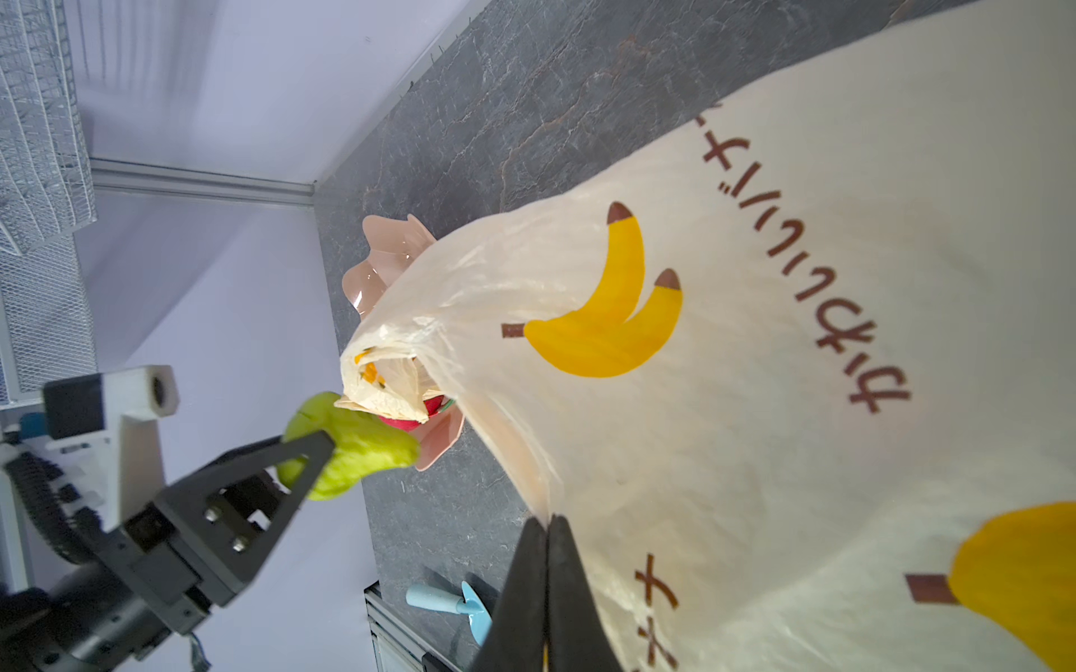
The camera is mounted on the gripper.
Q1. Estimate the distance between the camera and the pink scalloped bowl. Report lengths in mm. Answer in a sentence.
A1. That's 413 mm.

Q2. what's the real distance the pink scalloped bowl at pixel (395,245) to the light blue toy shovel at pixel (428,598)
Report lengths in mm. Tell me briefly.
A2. approx 443 mm

